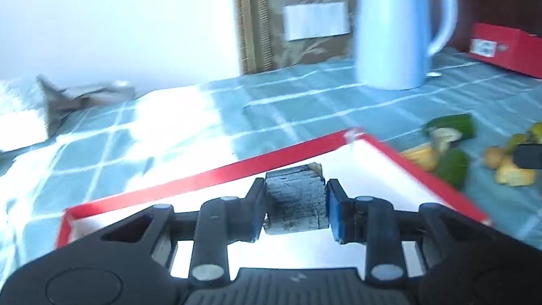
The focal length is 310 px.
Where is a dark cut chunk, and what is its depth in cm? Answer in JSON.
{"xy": [294, 194], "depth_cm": 13.7}
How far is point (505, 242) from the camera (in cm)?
6.1
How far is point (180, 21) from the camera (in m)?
0.672
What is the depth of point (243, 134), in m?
0.419
